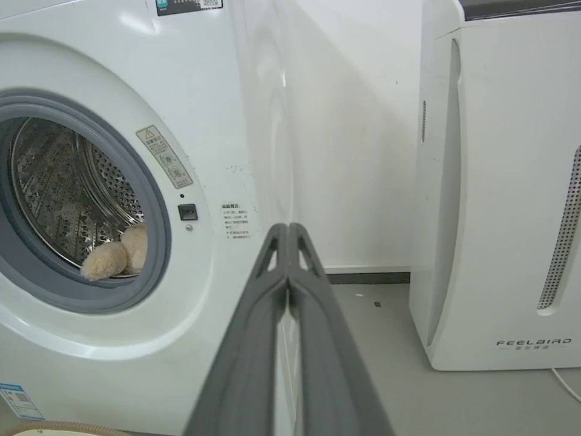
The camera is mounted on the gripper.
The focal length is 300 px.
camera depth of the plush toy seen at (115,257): 54.0 centimetres
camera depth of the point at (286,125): 69.4 centimetres
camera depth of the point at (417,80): 74.8 centimetres
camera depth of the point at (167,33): 28.6 centimetres
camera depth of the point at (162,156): 35.4 centimetres
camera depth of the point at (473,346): 60.9 centimetres
